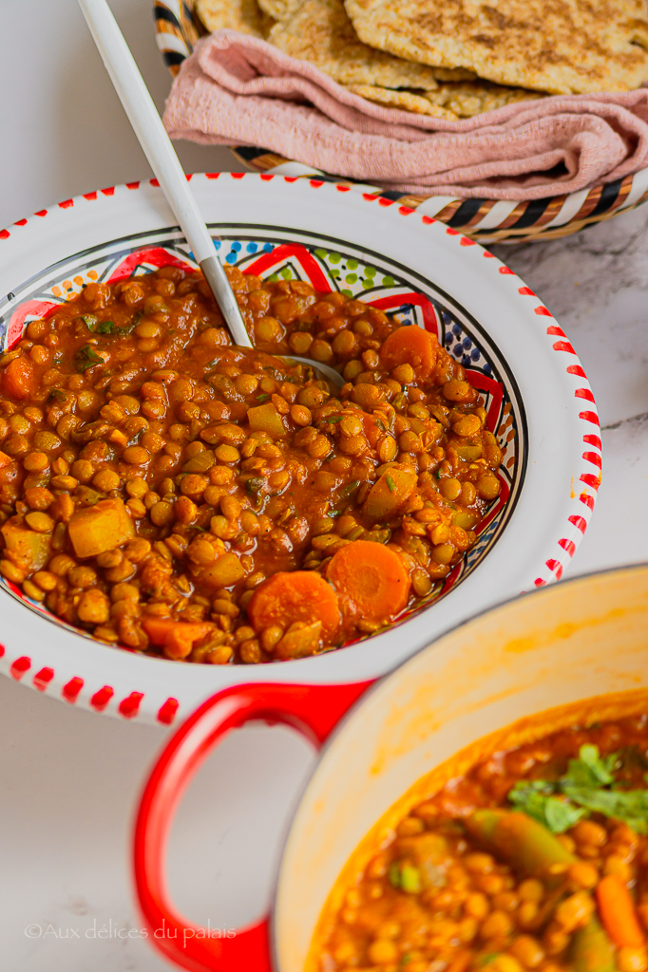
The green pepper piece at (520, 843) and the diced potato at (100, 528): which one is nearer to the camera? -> Closer: the green pepper piece
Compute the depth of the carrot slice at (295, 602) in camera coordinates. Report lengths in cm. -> 38.6 cm.
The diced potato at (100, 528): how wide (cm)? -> I'd say 1.6 cm.
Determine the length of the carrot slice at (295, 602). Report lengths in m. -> 0.029 m.
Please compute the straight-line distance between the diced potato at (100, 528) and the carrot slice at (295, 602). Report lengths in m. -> It comes to 0.070 m.
